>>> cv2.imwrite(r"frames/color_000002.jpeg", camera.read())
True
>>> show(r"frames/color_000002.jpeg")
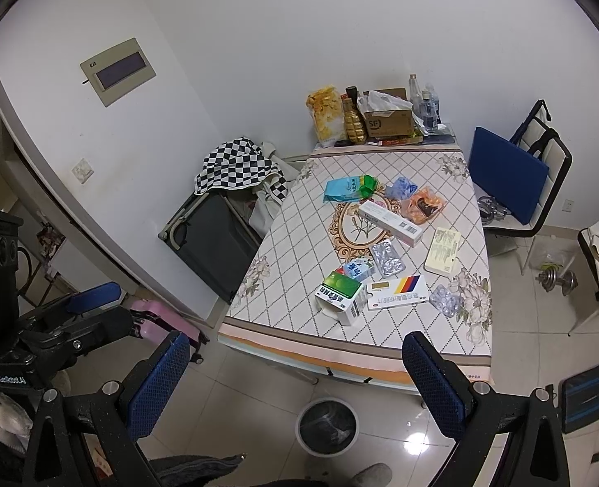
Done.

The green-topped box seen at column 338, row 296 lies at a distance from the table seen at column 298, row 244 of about 30.0 centimeters.
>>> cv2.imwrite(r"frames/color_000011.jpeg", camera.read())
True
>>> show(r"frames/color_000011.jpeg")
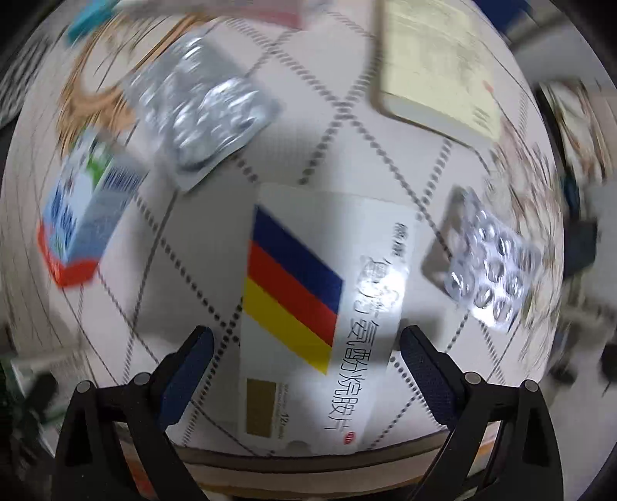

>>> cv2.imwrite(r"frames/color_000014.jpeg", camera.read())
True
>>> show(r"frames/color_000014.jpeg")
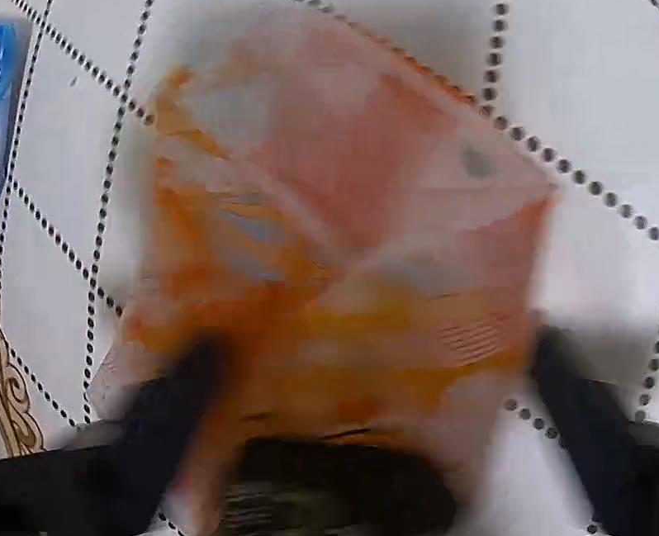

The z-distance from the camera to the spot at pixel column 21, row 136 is 17.1 centimeters.
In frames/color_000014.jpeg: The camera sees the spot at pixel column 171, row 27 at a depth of 14.6 centimeters.
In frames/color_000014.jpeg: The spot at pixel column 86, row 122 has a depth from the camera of 15.9 centimeters.
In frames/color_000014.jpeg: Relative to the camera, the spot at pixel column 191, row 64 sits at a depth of 14.5 centimeters.
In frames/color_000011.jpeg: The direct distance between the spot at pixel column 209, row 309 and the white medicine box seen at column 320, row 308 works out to 4.5 centimeters.
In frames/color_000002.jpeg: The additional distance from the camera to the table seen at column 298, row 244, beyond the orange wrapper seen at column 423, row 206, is 13.6 centimeters.
